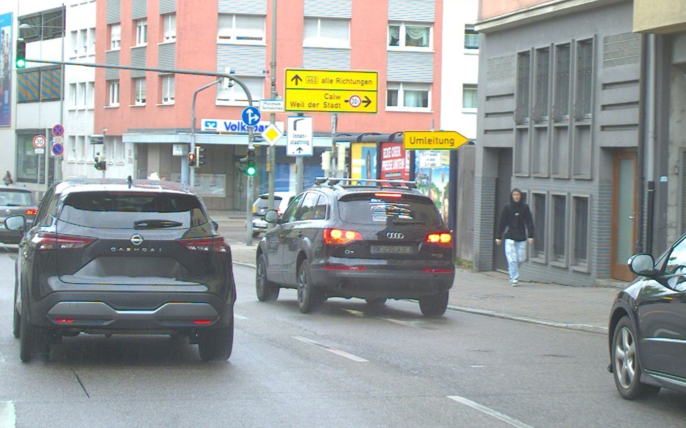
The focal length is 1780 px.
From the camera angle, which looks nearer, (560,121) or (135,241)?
(135,241)

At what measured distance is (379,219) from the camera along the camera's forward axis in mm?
22742

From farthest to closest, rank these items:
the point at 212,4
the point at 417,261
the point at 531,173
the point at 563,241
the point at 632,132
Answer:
the point at 212,4, the point at 531,173, the point at 563,241, the point at 632,132, the point at 417,261

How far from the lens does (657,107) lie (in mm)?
28160

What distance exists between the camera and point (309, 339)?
18.6m

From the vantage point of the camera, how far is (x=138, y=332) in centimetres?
1456

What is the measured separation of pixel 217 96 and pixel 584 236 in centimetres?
4886

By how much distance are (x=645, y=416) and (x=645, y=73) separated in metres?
17.4

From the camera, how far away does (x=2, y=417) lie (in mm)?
11719

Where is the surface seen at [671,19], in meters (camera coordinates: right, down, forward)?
(4.90, -2.88, 26.50)

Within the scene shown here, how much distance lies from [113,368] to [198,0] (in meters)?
65.1

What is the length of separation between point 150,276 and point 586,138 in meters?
18.3

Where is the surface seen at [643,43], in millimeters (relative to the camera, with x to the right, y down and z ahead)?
(4902, -2759, 29034)

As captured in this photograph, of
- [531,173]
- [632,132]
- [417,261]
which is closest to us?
[417,261]

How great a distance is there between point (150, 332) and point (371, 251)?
8.02 meters

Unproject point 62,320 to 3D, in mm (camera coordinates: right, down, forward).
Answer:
(-2261, 851, 14441)

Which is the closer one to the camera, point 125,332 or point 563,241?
point 125,332

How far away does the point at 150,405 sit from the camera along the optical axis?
12.5 m

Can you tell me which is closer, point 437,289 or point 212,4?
point 437,289

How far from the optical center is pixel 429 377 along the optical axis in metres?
15.1

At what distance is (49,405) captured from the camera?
12456mm

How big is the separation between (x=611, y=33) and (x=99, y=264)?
17.9m

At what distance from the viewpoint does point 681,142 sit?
1087 inches
